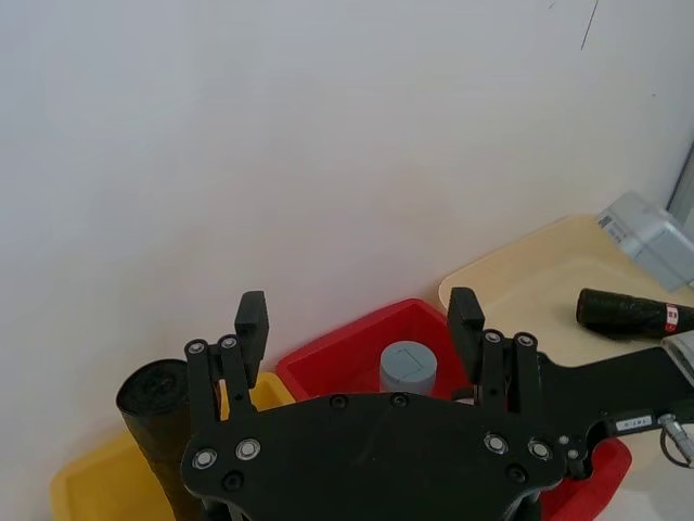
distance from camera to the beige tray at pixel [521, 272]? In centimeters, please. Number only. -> 56.1
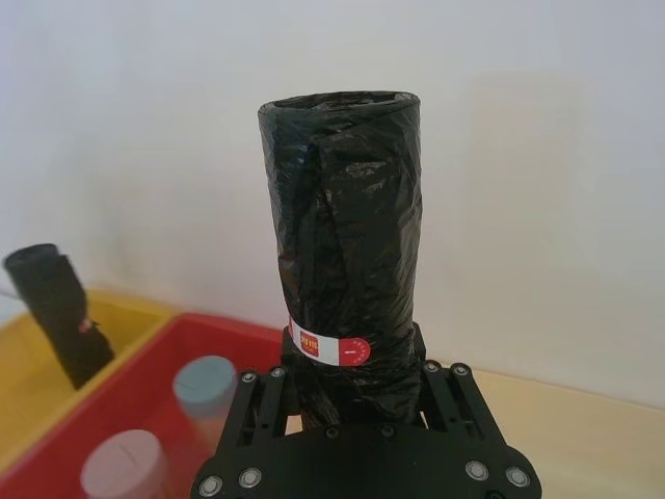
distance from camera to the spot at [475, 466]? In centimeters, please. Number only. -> 10.3
